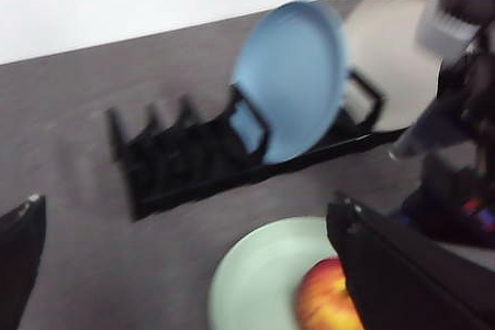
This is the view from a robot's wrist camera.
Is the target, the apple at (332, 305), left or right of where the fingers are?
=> Right
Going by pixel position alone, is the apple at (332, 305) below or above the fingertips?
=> Below
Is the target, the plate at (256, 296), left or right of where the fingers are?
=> Right
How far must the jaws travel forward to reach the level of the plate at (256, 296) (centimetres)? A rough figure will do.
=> Around 28 cm
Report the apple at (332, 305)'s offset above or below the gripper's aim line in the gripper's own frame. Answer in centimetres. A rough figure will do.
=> Down 24 cm
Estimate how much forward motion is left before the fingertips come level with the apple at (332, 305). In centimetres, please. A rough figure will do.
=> Around 23 cm
